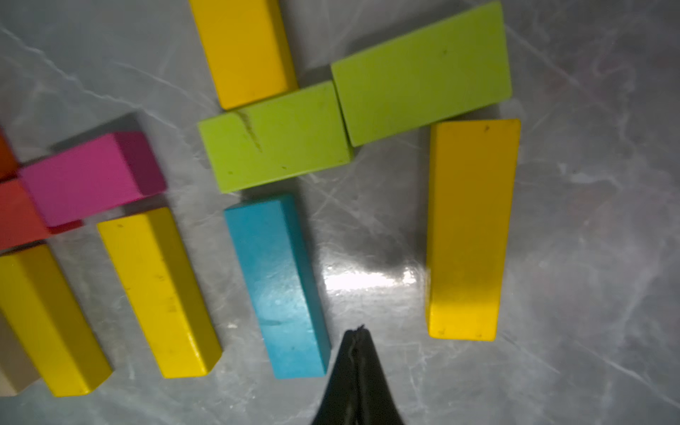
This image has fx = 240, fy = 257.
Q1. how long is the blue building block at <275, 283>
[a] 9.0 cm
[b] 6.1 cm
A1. a

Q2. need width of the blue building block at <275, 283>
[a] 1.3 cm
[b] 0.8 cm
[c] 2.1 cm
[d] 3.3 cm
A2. d

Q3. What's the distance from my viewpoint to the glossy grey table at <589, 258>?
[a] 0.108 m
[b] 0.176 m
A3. a

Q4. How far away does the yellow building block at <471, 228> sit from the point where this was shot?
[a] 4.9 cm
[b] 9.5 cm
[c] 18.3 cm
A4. b

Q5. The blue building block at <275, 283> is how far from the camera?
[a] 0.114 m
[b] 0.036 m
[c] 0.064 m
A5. a

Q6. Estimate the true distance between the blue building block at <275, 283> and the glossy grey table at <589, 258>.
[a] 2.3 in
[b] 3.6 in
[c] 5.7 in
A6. c

